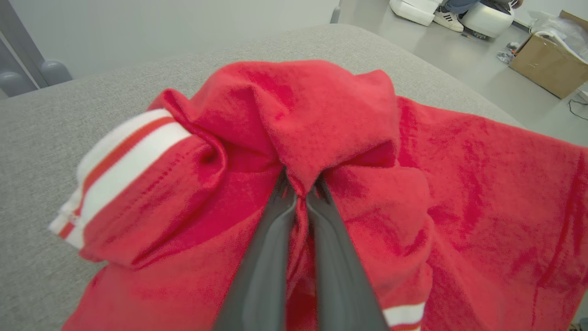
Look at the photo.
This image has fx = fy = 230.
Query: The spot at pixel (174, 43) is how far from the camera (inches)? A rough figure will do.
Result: About 22 in
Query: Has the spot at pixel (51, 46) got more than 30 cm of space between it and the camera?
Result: Yes
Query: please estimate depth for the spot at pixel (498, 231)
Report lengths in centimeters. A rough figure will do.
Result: About 15 cm
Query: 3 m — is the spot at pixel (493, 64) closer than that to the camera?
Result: Yes
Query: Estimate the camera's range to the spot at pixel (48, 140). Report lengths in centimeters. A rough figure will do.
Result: About 16 cm
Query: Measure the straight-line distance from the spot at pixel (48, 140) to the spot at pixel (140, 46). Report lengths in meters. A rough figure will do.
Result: About 0.48 m
